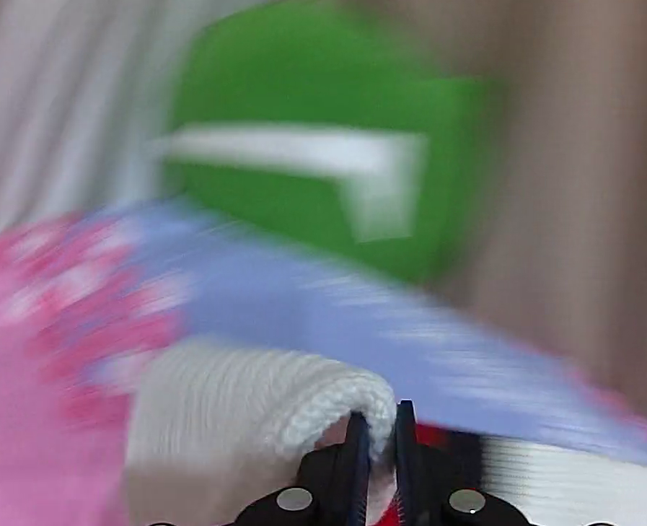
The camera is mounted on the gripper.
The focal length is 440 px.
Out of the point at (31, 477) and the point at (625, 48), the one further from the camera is the point at (625, 48).
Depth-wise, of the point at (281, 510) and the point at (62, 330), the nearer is the point at (281, 510).
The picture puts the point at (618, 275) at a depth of 36 cm.
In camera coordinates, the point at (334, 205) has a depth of 40 cm.
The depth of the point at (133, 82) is 39 cm.
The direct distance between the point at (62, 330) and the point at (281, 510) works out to 26 cm.
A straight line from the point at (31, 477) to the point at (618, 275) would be 49 cm long.
